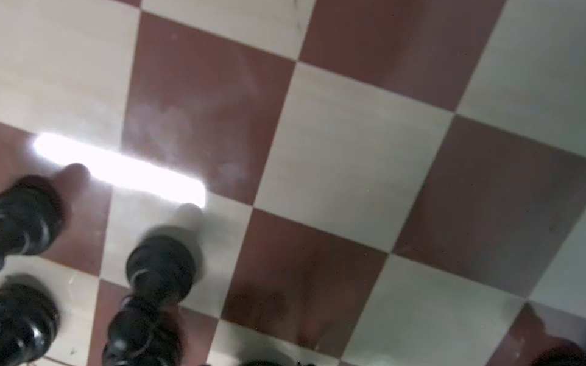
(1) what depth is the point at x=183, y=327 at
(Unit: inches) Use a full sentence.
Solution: The camera is separated from the point at x=183, y=327 by 4.1 inches.
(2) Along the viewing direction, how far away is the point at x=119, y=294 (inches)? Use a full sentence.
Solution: The camera depth at the point at x=119, y=294 is 4.0 inches.
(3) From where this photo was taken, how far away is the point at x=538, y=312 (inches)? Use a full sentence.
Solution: Along the camera's viewing axis, the point at x=538, y=312 is 3.8 inches out.
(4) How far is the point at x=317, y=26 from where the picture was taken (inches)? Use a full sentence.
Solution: The z-distance from the camera to the point at x=317, y=26 is 2.9 inches.
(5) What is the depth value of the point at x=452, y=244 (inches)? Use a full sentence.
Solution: The point at x=452, y=244 appears at a camera distance of 3.6 inches.
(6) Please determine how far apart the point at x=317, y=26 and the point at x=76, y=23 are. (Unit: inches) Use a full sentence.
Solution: The distance from the point at x=317, y=26 to the point at x=76, y=23 is 1.8 inches.
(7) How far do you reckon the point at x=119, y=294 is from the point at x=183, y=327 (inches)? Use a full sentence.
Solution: The vector from the point at x=119, y=294 to the point at x=183, y=327 has a length of 0.7 inches.
